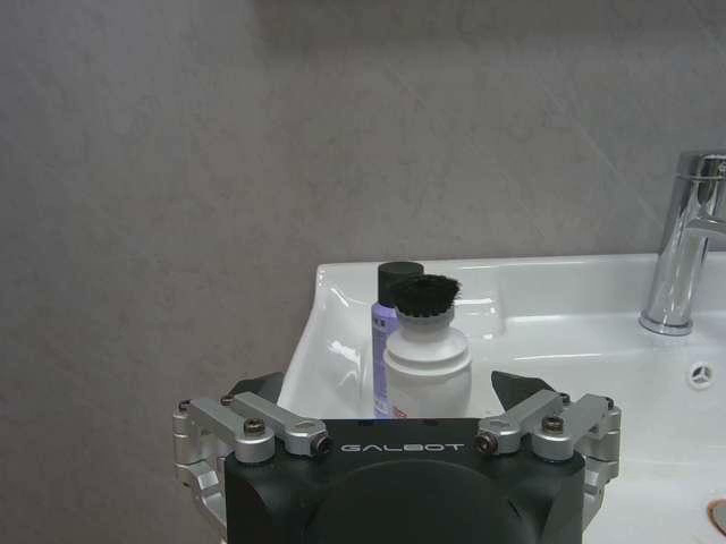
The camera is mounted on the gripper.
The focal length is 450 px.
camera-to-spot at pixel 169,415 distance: 24.6 inches
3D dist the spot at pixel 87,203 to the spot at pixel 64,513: 19.4 inches
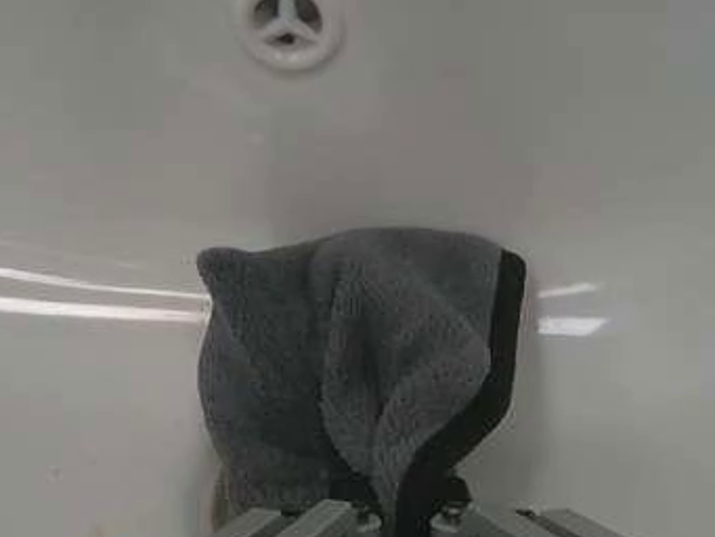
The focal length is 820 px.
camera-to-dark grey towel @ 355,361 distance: 7.6 inches
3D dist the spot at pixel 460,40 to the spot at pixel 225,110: 2.7 inches
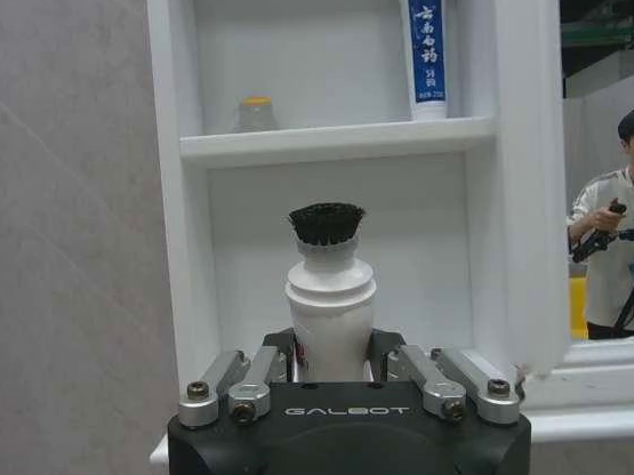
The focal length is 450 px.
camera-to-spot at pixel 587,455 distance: 18.7 inches
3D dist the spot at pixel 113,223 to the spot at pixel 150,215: 1.6 inches
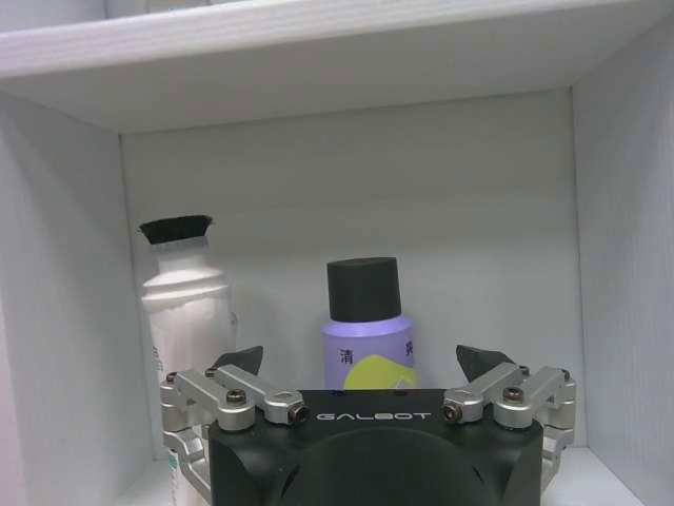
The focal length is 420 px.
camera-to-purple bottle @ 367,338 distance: 6.8 inches
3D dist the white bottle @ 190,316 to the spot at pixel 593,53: 8.3 inches
